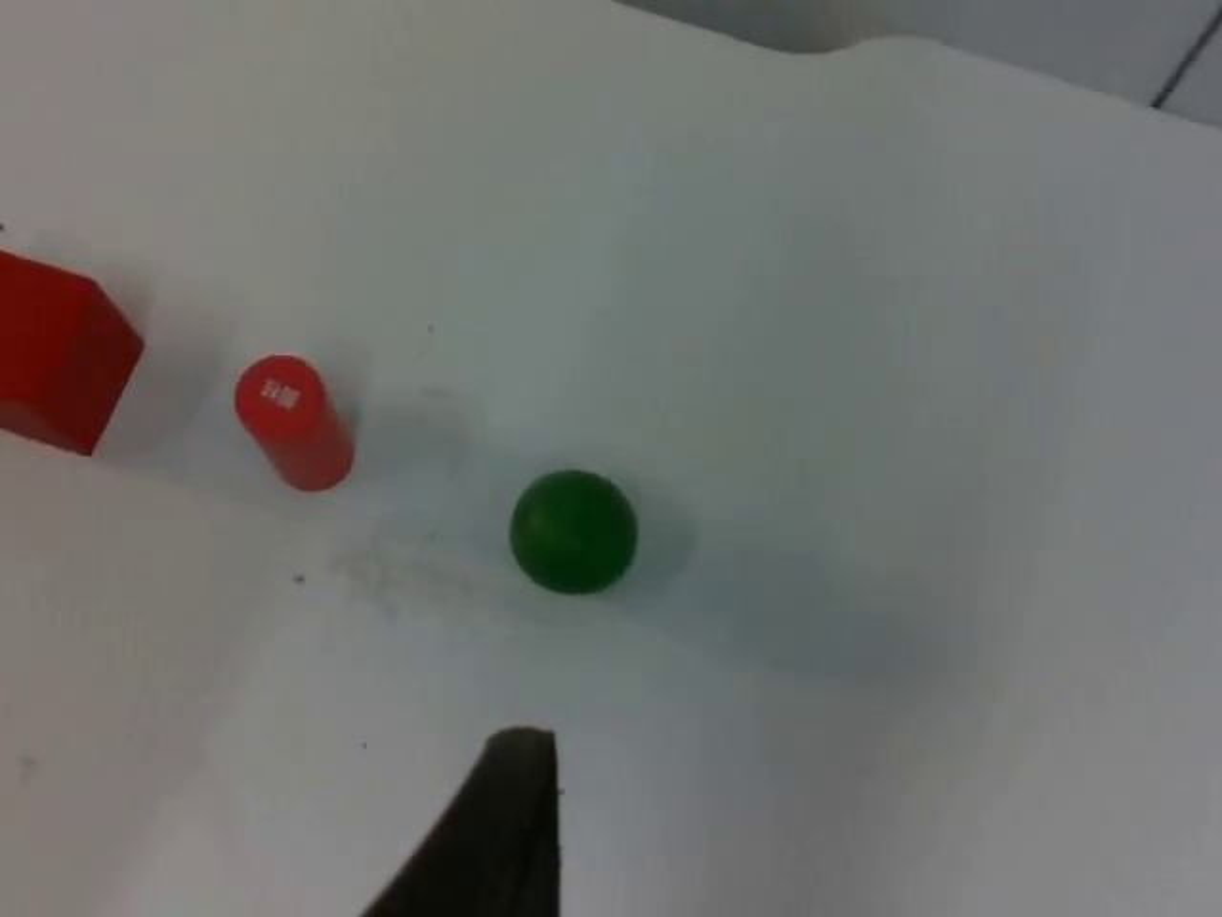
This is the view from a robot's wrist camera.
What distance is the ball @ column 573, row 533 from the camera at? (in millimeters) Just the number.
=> 390
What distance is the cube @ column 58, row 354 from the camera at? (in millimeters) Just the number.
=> 387
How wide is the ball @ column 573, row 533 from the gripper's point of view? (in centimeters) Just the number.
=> 4.3
